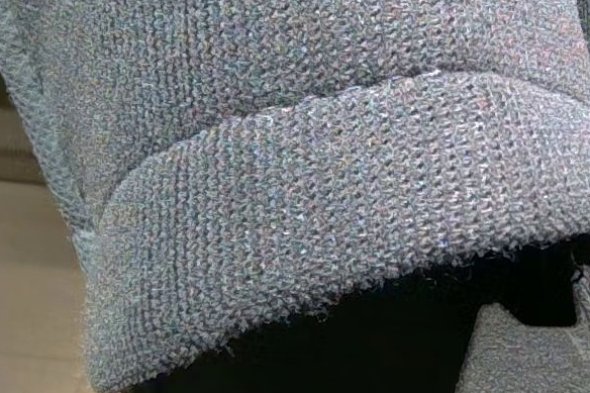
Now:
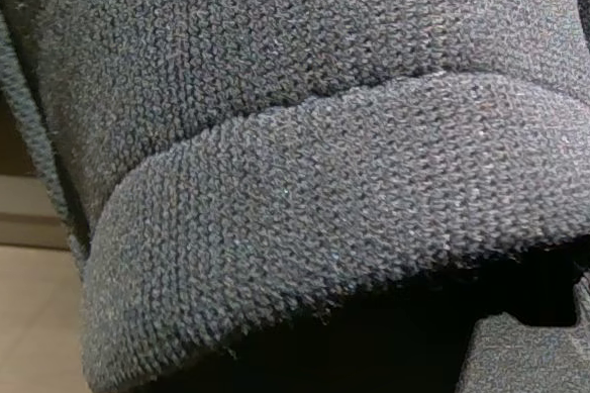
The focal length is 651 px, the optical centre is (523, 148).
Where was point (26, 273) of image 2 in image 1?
out of view
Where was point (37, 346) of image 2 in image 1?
out of view
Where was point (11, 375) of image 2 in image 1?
out of view
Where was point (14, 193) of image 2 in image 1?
out of view
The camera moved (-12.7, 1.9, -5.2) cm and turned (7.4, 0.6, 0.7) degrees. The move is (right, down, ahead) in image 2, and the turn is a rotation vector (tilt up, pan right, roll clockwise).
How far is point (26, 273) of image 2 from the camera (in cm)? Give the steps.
Match in image 1: out of view, so can't triangulate
Depth by eye ≈ 94.2 cm
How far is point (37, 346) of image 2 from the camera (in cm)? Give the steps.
Match in image 1: out of view, so can't triangulate
Depth by eye ≈ 85.6 cm
